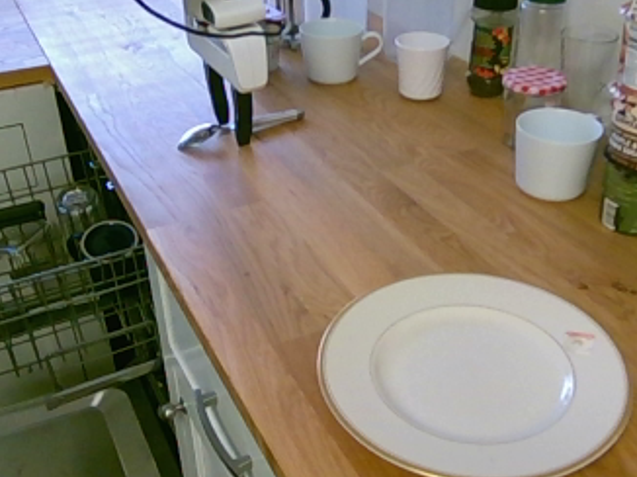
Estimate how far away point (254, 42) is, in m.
0.89
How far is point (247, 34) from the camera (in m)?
0.89
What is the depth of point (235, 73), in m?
0.89
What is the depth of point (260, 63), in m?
0.90
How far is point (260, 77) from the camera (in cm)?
90.8
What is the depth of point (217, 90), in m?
1.04
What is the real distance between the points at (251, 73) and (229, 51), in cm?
3.7
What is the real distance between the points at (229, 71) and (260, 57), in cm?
4.9
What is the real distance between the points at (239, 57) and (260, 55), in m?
0.03
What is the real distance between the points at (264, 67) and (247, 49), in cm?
3.1
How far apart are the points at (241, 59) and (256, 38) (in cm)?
3.2
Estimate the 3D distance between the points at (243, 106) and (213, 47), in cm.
8.2
